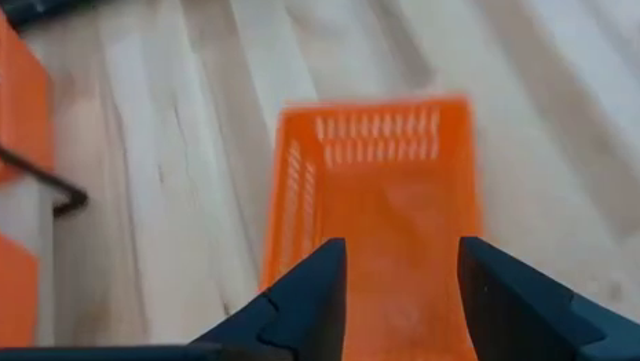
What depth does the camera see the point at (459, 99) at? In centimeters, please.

That's 26.4 centimeters.

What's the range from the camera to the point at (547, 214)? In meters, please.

The depth is 0.268 meters.

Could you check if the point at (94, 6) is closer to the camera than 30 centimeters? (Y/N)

N

